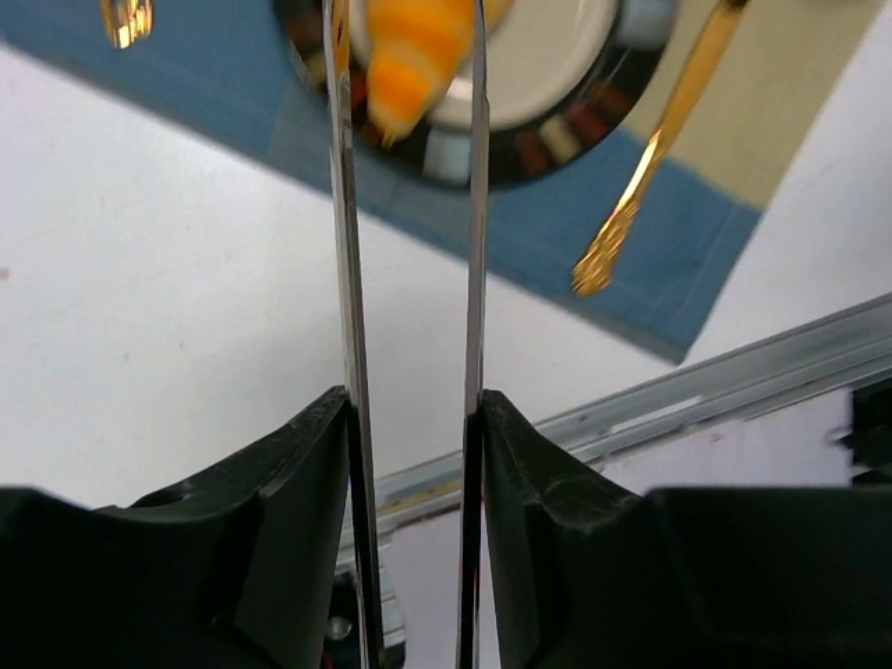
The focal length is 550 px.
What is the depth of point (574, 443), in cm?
40.0
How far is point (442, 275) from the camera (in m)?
0.35
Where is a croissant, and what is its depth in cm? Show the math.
Pixel: (423, 38)
Edge pixels: (368, 73), (456, 73)
Size in the image = 456 - 368 = 88 px
Physical size: about 4.4 cm
Depth = focal length * physical size / size in the image = 550 * 4.4 / 88 = 27.5 cm
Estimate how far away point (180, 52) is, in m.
0.29
